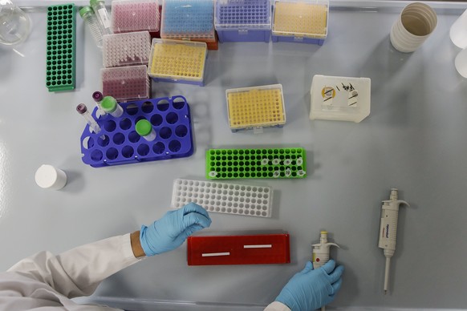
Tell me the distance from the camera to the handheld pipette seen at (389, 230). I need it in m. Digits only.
1.20
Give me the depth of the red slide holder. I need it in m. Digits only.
1.21
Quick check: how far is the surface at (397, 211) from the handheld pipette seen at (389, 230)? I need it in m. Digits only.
0.05
